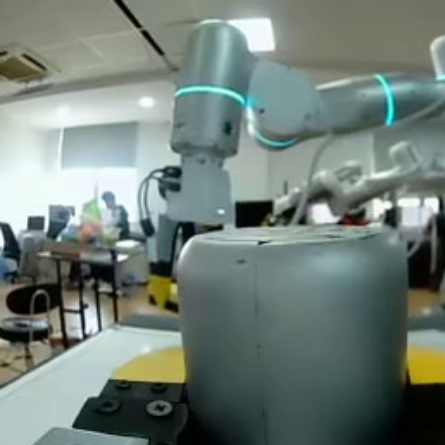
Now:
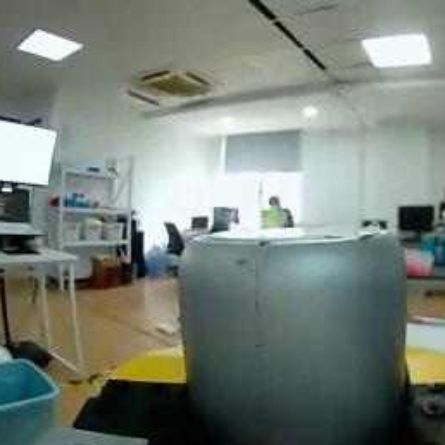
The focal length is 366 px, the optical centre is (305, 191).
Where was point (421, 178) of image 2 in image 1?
[259, 172]
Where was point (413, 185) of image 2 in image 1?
[250, 179]
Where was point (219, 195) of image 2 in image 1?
[55, 193]
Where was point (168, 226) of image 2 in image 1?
[3, 227]
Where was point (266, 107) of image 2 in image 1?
[102, 96]
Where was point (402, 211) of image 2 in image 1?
[240, 206]
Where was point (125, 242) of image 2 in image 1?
out of view
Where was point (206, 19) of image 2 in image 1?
out of view
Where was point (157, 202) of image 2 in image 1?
out of view
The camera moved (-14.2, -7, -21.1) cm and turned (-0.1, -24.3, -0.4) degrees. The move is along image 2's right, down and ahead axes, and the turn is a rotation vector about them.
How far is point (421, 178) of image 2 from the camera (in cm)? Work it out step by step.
Same point in image 1: (259, 172)
Lens distortion: too large to triangulate
Estimated depth: about 469.9 cm
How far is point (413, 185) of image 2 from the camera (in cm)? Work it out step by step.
Same point in image 1: (250, 179)
Lens distortion: small
Corrected for the turn = (250, 179) rotated by (0.1, 24.3, 0.4) degrees = (408, 178)
Parallax in y = 178 - 185 = -7 px, too small to triangulate
Estimated depth: about 472.6 cm
